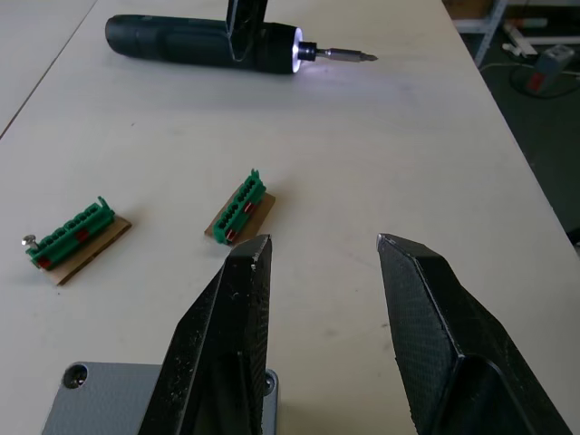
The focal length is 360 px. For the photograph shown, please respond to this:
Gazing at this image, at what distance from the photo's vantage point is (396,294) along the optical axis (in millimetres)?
85

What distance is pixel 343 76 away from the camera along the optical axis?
0.996 feet

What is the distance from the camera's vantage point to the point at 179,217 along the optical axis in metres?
0.221

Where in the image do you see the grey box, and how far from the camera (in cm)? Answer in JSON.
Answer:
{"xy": [109, 399], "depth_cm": 11.2}

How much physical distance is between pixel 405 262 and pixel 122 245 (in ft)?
0.593

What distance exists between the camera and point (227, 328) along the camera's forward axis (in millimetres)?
62

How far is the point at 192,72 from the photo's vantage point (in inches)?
12.08

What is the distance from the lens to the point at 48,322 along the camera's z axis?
17.9cm

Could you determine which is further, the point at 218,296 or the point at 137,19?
the point at 137,19

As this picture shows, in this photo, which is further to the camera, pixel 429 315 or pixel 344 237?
pixel 344 237

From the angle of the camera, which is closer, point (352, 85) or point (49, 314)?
point (49, 314)

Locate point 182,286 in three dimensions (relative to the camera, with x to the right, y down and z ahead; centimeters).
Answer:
(-5.9, 3.7, 19.4)

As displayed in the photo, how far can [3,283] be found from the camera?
19.2cm

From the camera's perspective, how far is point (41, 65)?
1.012ft

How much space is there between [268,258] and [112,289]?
13.8 cm

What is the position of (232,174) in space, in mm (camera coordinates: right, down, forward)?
(-39, -30, 241)

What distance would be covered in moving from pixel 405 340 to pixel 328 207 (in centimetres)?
15.0

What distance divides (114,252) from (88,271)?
0.017 m
